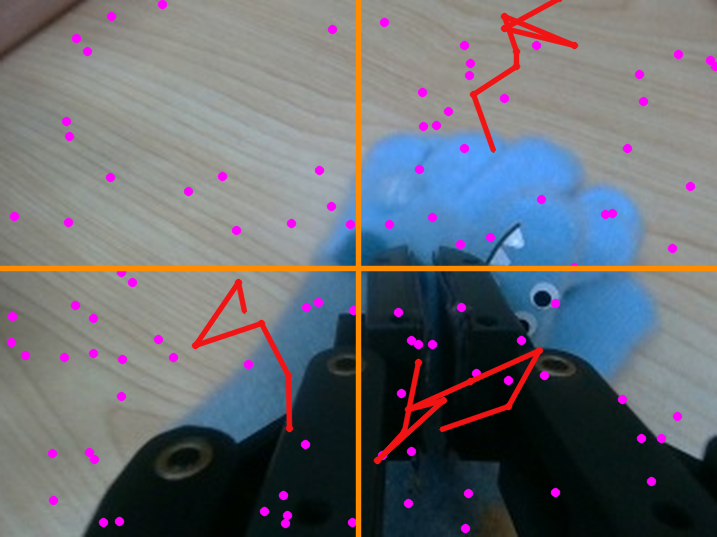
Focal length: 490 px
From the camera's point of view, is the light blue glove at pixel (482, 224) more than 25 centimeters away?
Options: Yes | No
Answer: No
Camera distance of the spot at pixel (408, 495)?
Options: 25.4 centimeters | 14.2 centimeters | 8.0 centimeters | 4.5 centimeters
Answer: 8.0 centimeters
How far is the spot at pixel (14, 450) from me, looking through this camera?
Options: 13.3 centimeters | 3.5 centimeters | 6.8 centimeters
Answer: 13.3 centimeters
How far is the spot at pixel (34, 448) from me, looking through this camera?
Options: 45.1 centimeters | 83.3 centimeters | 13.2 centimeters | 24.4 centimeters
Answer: 13.2 centimeters
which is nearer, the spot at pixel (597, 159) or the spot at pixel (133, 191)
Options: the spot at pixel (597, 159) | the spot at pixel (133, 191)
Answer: the spot at pixel (597, 159)
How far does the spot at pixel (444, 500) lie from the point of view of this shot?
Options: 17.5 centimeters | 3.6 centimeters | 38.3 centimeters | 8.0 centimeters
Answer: 8.0 centimeters
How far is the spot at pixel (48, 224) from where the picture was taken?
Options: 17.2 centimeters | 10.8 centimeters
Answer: 17.2 centimeters
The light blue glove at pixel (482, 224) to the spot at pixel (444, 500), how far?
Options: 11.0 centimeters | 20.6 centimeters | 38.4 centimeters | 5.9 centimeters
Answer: 5.9 centimeters
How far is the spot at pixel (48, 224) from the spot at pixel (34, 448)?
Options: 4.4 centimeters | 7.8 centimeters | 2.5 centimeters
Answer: 7.8 centimeters
